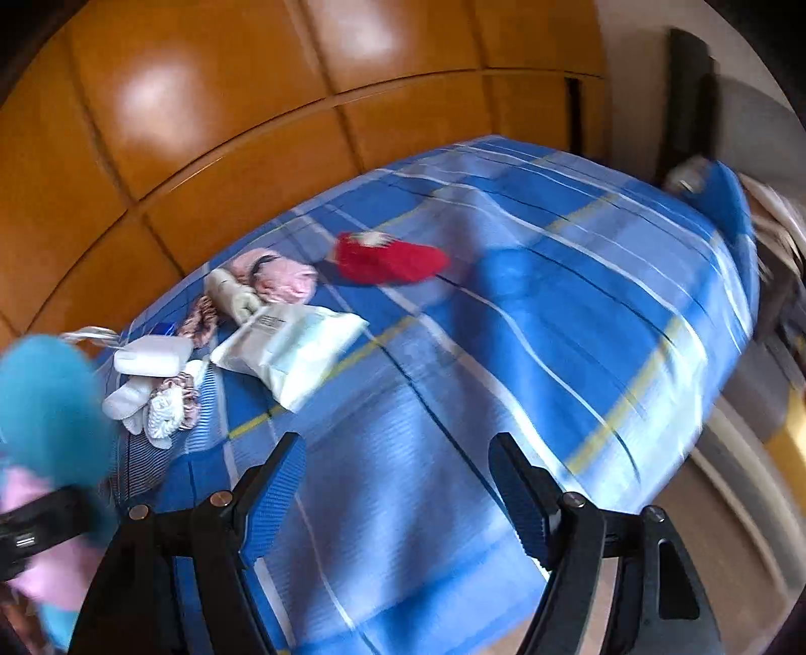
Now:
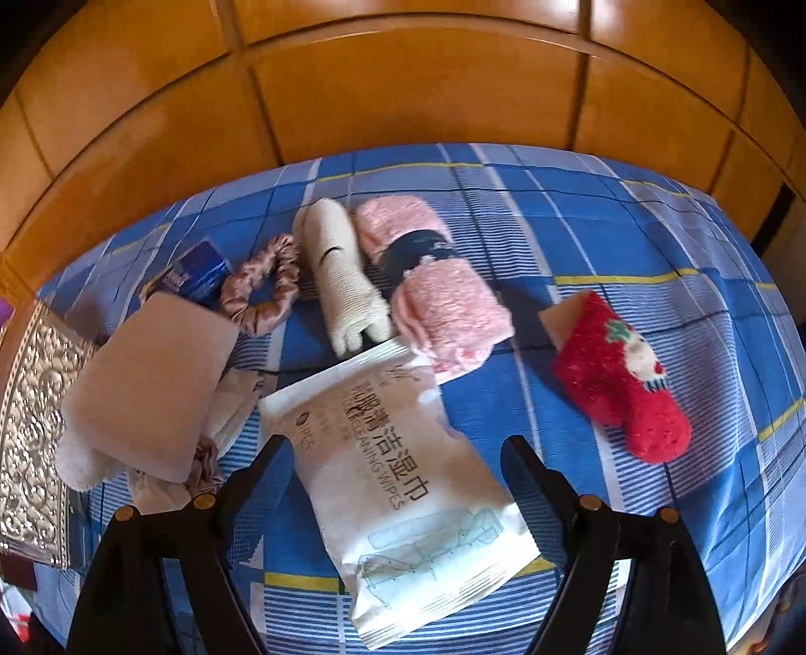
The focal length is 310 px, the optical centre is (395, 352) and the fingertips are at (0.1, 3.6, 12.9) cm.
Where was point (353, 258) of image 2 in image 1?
[232, 282]
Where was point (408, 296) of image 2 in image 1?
[259, 282]
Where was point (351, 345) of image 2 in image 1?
[244, 315]
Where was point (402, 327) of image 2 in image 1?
[263, 296]
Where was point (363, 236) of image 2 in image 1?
[237, 275]
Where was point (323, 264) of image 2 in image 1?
[219, 292]
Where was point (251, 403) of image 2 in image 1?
[207, 361]
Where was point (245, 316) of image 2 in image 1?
[193, 337]
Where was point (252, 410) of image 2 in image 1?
[208, 363]
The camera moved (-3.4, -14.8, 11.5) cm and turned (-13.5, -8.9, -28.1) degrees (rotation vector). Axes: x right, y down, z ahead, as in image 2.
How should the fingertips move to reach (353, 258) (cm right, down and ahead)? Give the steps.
Same point in image 1: (232, 282)
Lens distortion: too large to triangulate
Estimated depth ≈ 15.4 cm
Right of the camera ≈ -2.2 cm
Down from the camera ≈ -4.9 cm
Offset = (right, down, depth) - fingertips = (-2.2, -4.9, 15.4) - (0.1, 3.6, 12.9) = (-2.3, -8.5, 2.5) cm
Would the fingertips close on that exact spot? no
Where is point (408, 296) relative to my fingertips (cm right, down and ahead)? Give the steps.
Same point in image 1: (259, 282)
Lens distortion: too large to triangulate
Estimated depth ≈ 14.5 cm
Right of the camera = (x - centre x) * depth / focal length = (408 - 395) * 14.5 / 310 = 0.6 cm
Down from the camera = (y - centre y) * depth / focal length = (296 - 352) * 14.5 / 310 = -2.6 cm
Offset = (right, down, depth) - fingertips = (0.6, -2.6, 14.5) - (0.1, 3.6, 12.9) = (0.5, -6.2, 1.6) cm
Would the fingertips close on that exact spot? no
